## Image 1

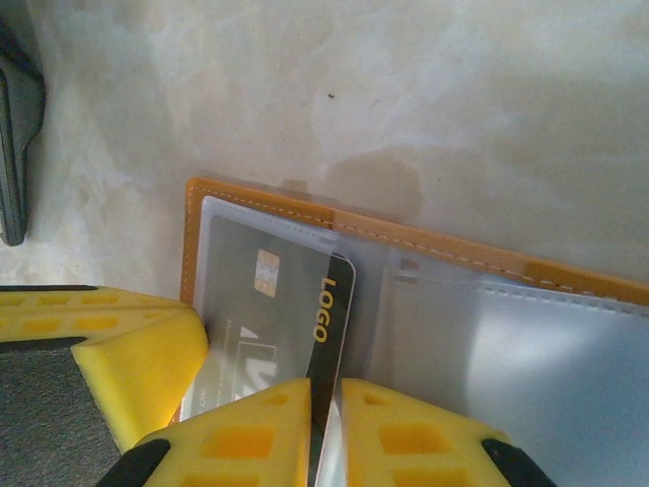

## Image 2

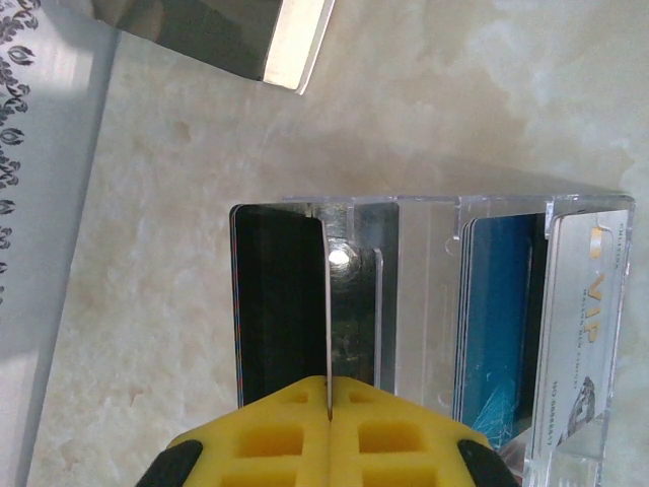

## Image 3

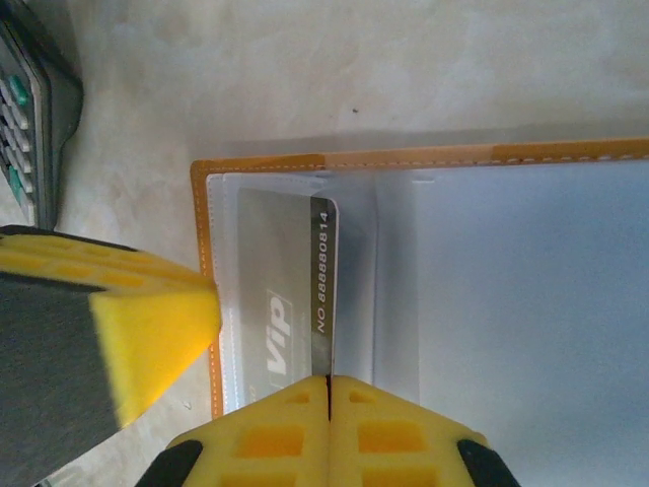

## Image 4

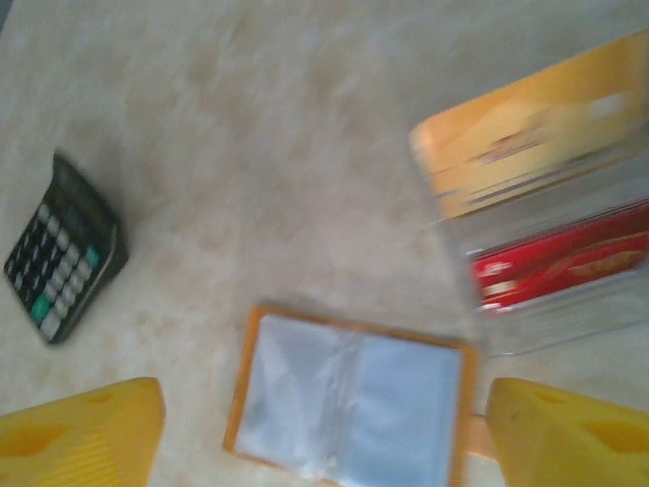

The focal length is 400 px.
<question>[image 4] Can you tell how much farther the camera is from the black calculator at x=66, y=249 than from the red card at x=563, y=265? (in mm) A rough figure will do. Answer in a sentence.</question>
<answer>How much farther the black calculator at x=66, y=249 is than the red card at x=563, y=265 from the camera: 157 mm.</answer>
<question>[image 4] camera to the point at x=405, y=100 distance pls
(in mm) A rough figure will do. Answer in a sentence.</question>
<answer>Seen from the camera, the point at x=405, y=100 lies at a depth of 305 mm.</answer>
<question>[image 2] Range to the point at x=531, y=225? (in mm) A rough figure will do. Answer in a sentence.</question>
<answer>Relative to the camera, the point at x=531, y=225 sits at a depth of 131 mm.</answer>
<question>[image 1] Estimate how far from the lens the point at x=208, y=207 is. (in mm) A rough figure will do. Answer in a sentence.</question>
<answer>From where the picture was taken, the point at x=208, y=207 is about 123 mm away.</answer>
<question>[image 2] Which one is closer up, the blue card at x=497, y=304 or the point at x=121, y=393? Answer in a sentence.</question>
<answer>Between the point at x=121, y=393 and the blue card at x=497, y=304, the nearer to the camera turns out to be the blue card at x=497, y=304.</answer>
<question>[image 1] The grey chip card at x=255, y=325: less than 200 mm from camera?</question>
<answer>Yes.</answer>
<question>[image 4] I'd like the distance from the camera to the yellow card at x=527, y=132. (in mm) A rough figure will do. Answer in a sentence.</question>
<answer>The range from the camera to the yellow card at x=527, y=132 is 173 mm.</answer>
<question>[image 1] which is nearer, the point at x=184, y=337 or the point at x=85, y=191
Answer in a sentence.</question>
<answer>In the comparison between the point at x=184, y=337 and the point at x=85, y=191, the closer to the camera is the point at x=184, y=337.</answer>
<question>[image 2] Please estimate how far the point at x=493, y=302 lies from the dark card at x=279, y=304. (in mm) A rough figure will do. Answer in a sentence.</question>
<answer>The distance from the point at x=493, y=302 to the dark card at x=279, y=304 is 68 mm.</answer>
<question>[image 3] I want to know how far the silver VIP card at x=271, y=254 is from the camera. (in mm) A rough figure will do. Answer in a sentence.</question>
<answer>The distance from the camera to the silver VIP card at x=271, y=254 is 119 mm.</answer>
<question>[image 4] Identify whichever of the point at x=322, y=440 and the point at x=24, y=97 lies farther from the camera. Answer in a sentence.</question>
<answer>In terms of distance to the camera, between the point at x=322, y=440 and the point at x=24, y=97 the larger belongs to the point at x=24, y=97.</answer>
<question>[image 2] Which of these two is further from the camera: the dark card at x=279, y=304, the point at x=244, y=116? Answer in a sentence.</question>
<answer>Between the dark card at x=279, y=304 and the point at x=244, y=116, the more distant from the lens is the point at x=244, y=116.</answer>
